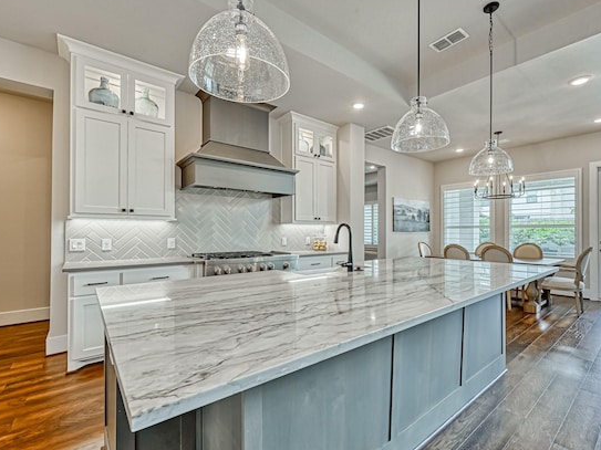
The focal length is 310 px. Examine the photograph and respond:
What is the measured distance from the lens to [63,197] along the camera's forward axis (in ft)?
10.3

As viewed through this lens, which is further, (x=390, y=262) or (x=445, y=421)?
(x=390, y=262)

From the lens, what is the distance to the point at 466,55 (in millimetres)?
3342

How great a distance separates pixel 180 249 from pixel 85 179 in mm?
1184

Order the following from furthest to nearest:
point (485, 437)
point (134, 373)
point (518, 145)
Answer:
point (518, 145), point (485, 437), point (134, 373)

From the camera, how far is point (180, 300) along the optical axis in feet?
4.56

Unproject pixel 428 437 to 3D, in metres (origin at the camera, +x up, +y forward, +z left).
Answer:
(-1.17, 1.65, -0.71)

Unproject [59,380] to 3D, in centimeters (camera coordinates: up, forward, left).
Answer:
(-123, 255, 188)

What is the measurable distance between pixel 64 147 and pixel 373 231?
7.14 metres

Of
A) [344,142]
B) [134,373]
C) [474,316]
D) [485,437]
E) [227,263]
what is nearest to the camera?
[134,373]

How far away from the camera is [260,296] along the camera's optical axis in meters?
1.45

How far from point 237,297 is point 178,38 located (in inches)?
99.0

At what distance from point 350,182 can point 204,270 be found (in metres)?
2.56

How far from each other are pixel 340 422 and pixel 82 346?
252 cm

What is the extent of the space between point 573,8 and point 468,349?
3.05 metres

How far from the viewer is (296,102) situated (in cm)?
401

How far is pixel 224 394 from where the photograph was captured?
0.65 meters

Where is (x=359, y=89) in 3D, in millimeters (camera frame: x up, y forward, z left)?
(1576, 3551, -688)

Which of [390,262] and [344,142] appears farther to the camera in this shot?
[344,142]

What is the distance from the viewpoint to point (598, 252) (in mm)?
4800

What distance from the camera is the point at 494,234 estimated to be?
19.9ft

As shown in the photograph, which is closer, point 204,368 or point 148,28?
point 204,368

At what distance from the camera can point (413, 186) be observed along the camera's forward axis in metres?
6.64
